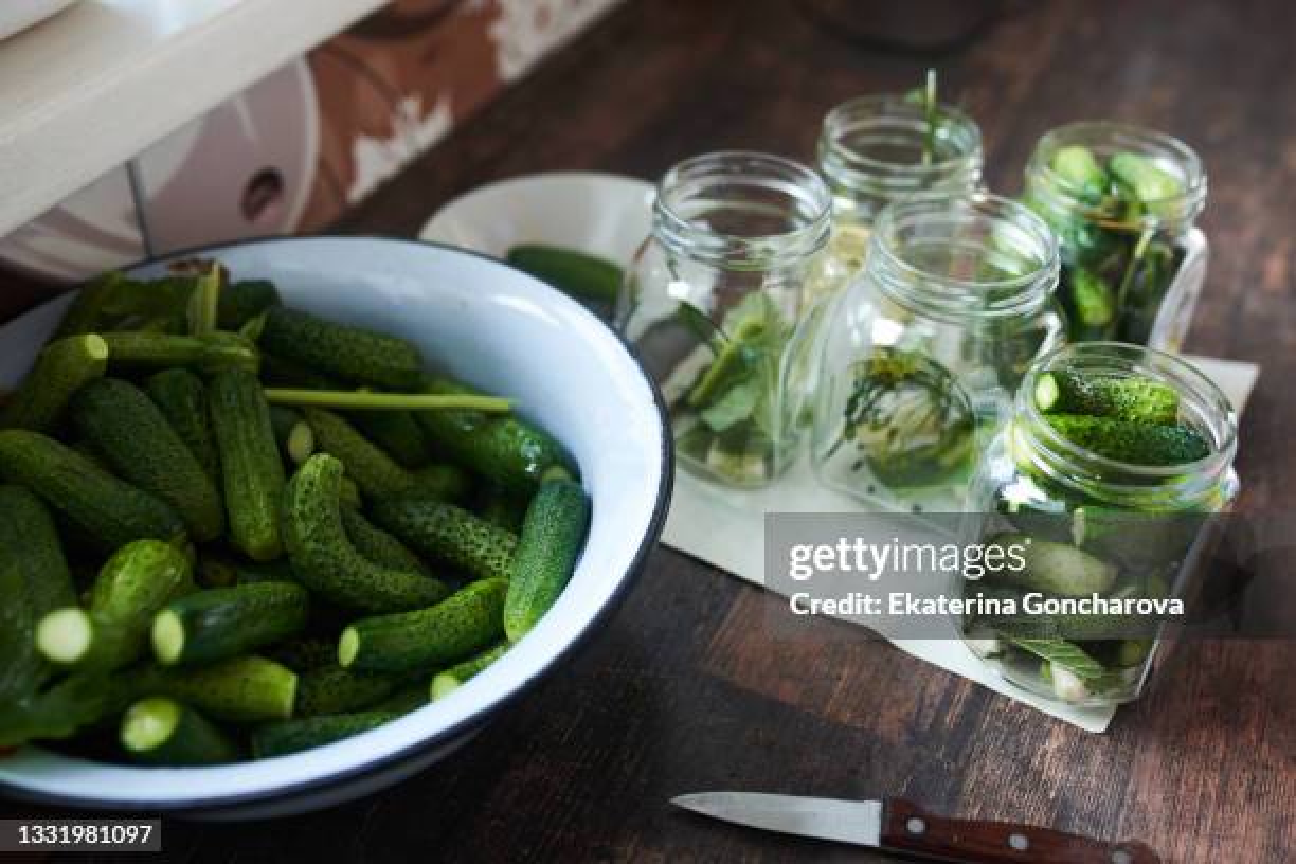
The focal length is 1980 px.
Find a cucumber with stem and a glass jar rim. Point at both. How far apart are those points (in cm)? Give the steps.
Cucumber with stem: at (227, 621), depth ≈ 73.3 cm
Glass jar rim: at (1125, 363), depth ≈ 82.8 cm
Difference across the image ≈ 37.0 cm
Depth difference = 82.8 - 73.3 = 9.5 cm
Straight-line distance = √(difference across the image² + depth difference²) = √(37.0² + 9.5²) = 38.2 cm
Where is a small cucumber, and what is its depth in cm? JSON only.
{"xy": [248, 462], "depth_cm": 80.5}
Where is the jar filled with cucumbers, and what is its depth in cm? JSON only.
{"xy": [1098, 517], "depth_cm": 78.2}
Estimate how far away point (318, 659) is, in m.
0.775
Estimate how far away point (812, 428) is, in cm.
95.0
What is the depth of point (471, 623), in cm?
77.5
